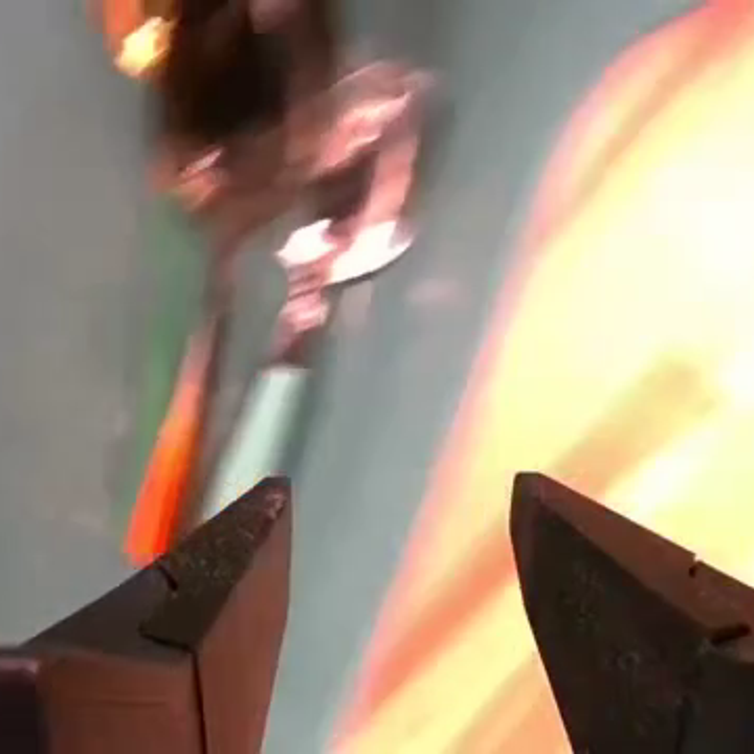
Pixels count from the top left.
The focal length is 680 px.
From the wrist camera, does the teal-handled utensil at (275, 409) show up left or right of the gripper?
Confirmed: left.
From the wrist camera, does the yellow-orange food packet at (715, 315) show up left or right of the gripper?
Confirmed: right.
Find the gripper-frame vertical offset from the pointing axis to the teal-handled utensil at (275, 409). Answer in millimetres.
The gripper should go 24 millimetres down.
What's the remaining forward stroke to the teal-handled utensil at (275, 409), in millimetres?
Something like 100 millimetres.
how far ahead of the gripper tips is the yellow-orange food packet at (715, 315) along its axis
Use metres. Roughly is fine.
Looks like 0.12 metres.
